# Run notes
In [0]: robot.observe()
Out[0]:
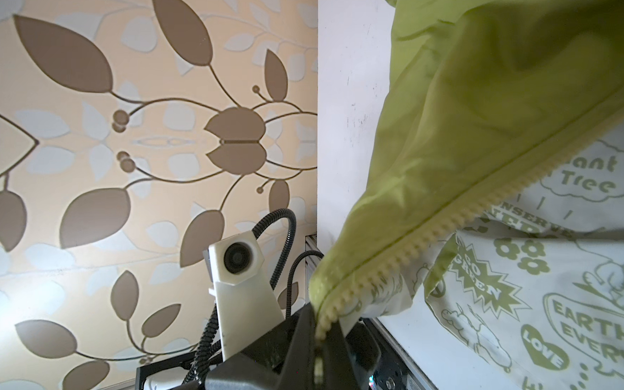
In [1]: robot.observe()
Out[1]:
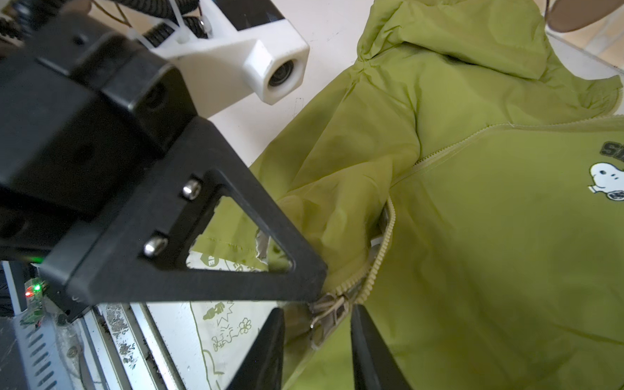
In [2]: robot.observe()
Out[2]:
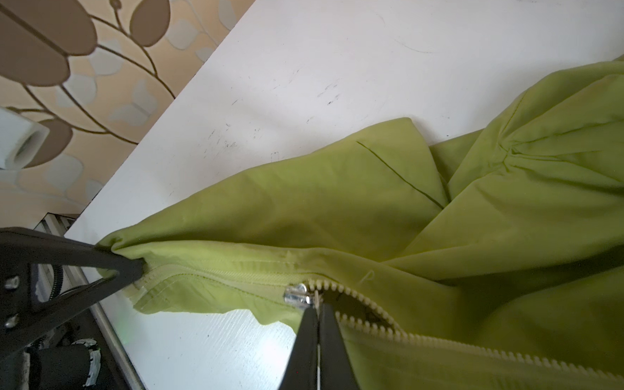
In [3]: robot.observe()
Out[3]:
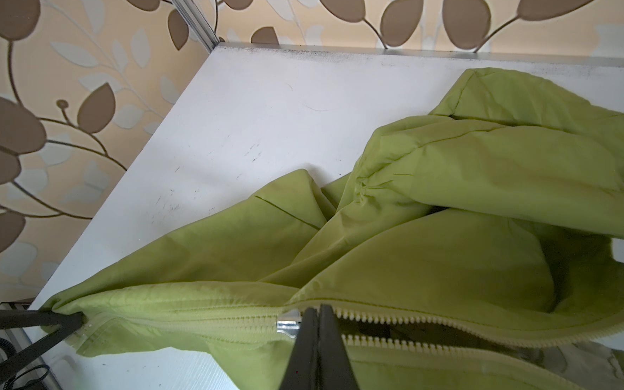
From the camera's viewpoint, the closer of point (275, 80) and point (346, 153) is point (346, 153).
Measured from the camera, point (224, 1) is 21.9 in away.
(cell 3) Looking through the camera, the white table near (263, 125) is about 18.6 in away.
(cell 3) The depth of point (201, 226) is 13.3 in.
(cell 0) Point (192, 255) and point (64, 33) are 18.6 in apart.
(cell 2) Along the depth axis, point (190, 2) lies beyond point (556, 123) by 12.7 in.
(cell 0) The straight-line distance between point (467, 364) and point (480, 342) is 1.4 in.
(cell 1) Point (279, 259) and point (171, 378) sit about 10.4 in from each other.
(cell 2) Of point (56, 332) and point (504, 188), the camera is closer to point (504, 188).
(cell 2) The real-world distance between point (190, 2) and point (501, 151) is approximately 24.1 in.
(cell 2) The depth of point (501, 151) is 7.8 in.
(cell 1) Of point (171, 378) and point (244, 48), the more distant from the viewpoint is point (171, 378).
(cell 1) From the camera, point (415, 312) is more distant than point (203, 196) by 5.9 in.
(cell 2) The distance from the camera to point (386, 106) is 12.8 in.
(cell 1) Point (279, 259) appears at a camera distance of 4.0 in.
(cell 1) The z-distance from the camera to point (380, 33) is 12.1 in.
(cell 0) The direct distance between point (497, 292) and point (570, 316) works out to 1.8 in.
